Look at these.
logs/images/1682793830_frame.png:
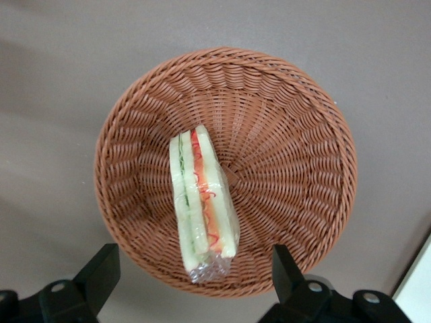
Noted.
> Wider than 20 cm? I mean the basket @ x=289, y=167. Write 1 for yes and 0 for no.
1
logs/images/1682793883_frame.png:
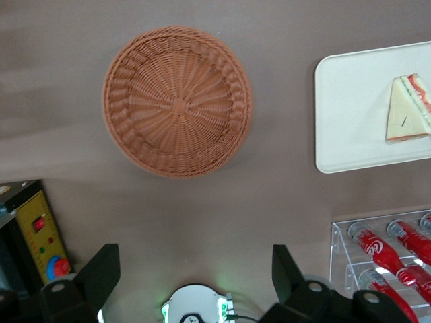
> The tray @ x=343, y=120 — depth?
Roughly 59.4 cm.
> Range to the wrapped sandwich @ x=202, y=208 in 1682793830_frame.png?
It's about 25.0 cm away.
